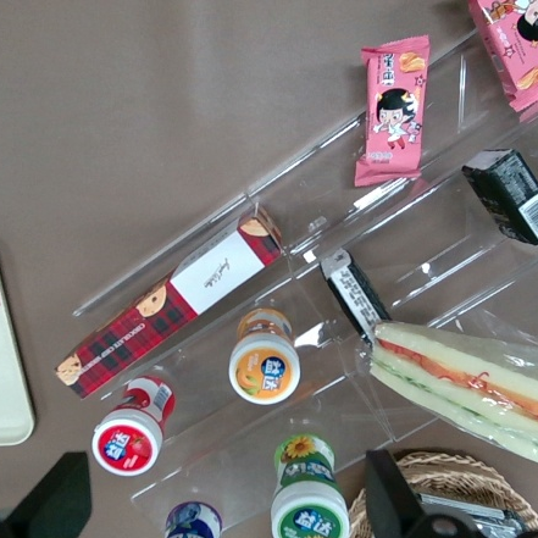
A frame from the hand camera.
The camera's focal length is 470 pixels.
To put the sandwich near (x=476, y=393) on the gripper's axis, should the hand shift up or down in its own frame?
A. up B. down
B
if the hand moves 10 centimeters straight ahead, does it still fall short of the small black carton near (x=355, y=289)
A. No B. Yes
B
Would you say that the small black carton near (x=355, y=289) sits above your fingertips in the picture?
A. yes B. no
A
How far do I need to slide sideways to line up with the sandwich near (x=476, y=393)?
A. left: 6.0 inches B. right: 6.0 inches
B
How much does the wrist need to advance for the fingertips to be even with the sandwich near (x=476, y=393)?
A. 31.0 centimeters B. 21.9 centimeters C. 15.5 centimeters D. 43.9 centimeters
C
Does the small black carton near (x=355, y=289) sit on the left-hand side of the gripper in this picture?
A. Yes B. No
B
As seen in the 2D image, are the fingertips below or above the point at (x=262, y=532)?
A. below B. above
B
